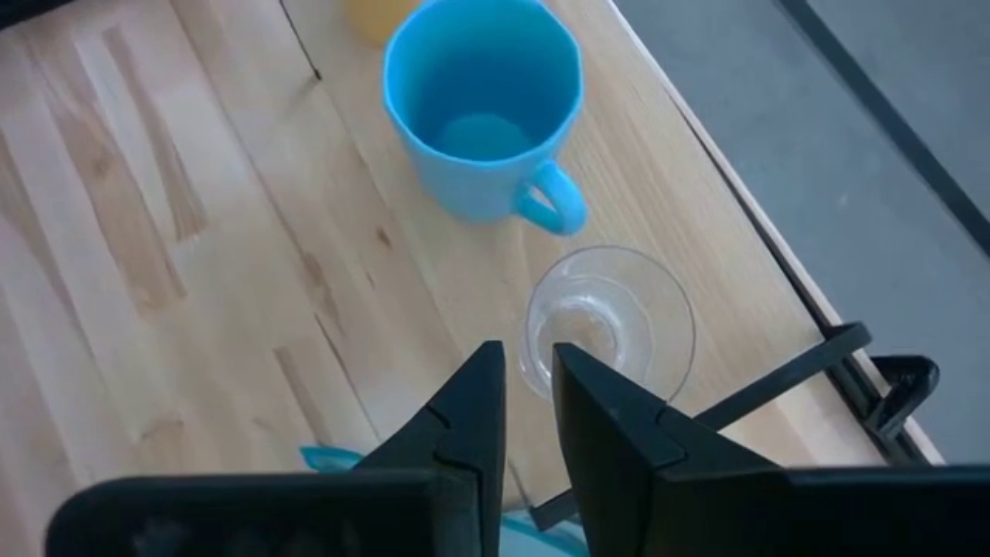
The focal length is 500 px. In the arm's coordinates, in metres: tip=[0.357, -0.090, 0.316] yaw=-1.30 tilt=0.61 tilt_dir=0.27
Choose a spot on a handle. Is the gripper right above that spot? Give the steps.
Handle: at (562, 217)
Going straight down, the gripper lands at: (503, 394)
Error right in the picture ≈ 0.022 m
Error up in the picture ≈ 0.075 m
Picture right, in the arm's axes = (cos(yaw), sin(yaw)) = (cos(-1.30), sin(-1.30)) = (0.267, -0.964)
Picture up, in the arm's axes = (-sin(yaw), cos(yaw)) = (0.964, 0.267)
Move = error right * picture right + error up * picture up = 0.022 * (0.267, -0.964) + 0.075 * (0.964, 0.267) = (0.078, -0.001) m
New position = tip + move = (0.357, -0.090) + (0.078, -0.001) = (0.435, -0.091) m
Length of the move = sqrt(0.078^2 + (-0.001)^2) = 0.078 m
Lined up (within 0.02 m)? 0.078 >= 0.02, so no
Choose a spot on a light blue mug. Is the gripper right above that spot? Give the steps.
Light blue mug: at (483, 85)
Going straight down, the gripper lands at: (503, 394)
Error right in the picture ≈ -0.015 m
Error up in the picture ≈ 0.167 m
Picture right, in the arm's axes = (cos(yaw), sin(yaw)) = (cos(-1.30), sin(-1.30)) = (0.267, -0.964)
Picture up, in the arm's axes = (-sin(yaw), cos(yaw)) = (0.964, 0.267)
Move = error right * picture right + error up * picture up = -0.015 * (0.267, -0.964) + 0.167 * (0.964, 0.267) = (0.157, 0.059) m
New position = tip + move = (0.357, -0.090) + (0.157, 0.059) = (0.514, -0.031) m
Length of the move = sqrt(0.157^2 + 0.059^2) = 0.168 m
Lined up (within 0.02 m)? 0.168 >= 0.02, so no
